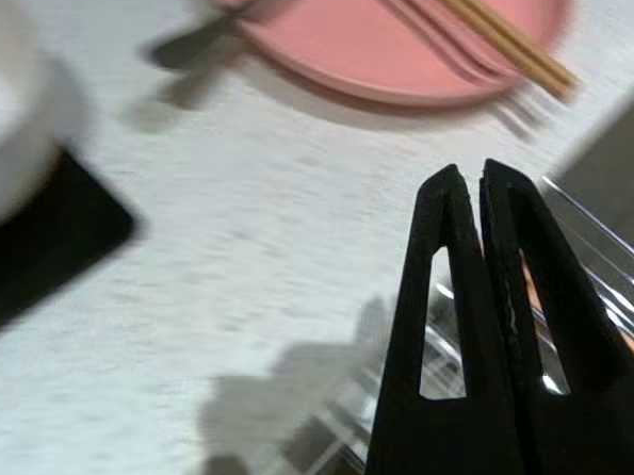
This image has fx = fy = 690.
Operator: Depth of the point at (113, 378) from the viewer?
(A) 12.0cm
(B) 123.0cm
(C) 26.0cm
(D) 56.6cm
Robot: (C) 26.0cm
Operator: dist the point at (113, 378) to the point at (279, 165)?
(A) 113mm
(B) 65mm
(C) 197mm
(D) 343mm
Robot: (A) 113mm
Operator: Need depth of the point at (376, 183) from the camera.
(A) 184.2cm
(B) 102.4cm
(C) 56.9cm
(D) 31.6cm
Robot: (D) 31.6cm
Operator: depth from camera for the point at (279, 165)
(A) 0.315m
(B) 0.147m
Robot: (A) 0.315m
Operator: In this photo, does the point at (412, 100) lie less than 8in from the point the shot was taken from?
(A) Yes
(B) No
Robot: (B) No
